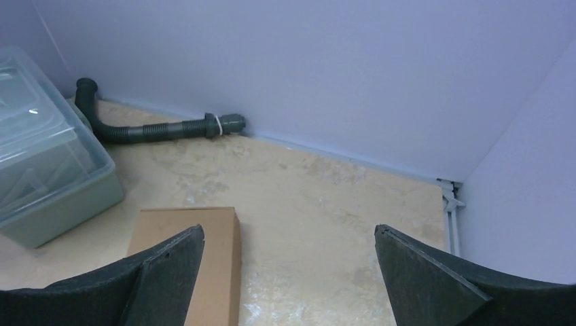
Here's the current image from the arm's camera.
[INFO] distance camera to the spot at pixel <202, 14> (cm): 65.3
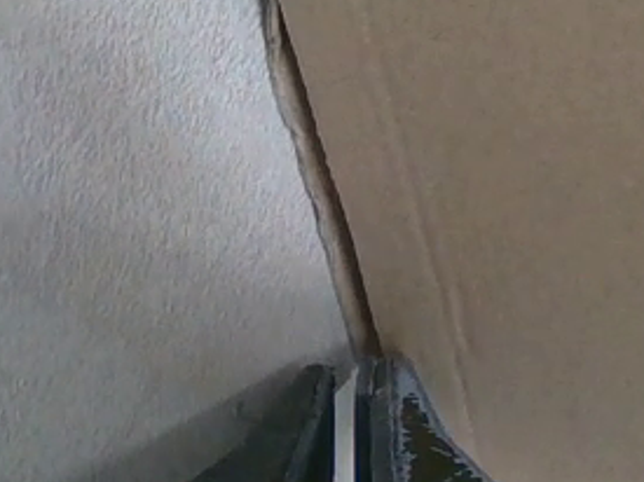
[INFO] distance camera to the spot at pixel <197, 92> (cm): 13.3
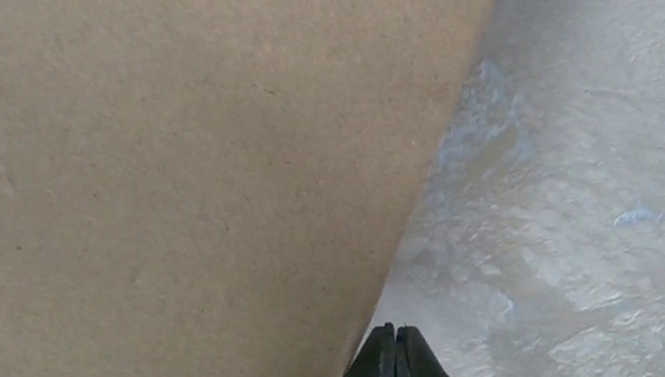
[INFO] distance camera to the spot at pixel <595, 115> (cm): 15.5
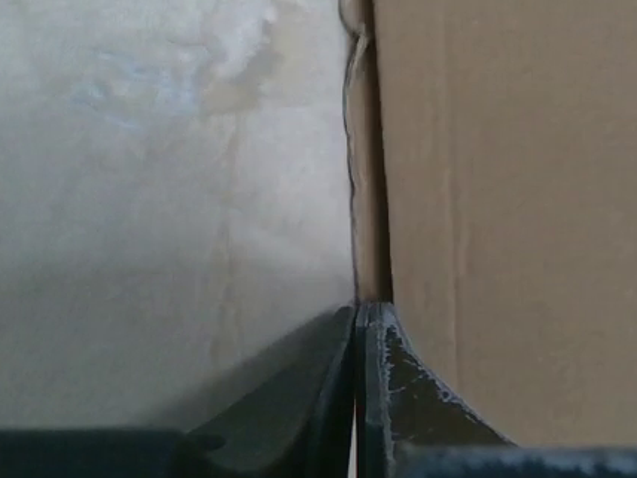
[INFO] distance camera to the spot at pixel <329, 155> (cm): 14.8
